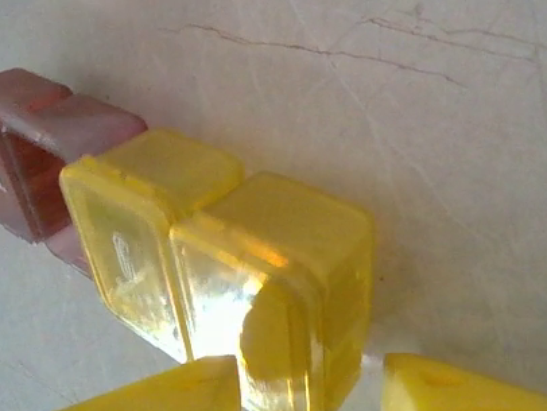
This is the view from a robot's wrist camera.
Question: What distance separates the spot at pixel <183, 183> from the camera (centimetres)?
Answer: The camera is 9.5 centimeters from the spot at pixel <183, 183>.

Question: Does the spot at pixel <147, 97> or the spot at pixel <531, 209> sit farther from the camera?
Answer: The spot at pixel <147, 97>, it's more distant.

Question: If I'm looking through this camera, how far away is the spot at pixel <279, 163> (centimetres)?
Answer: About 11.1 centimeters.

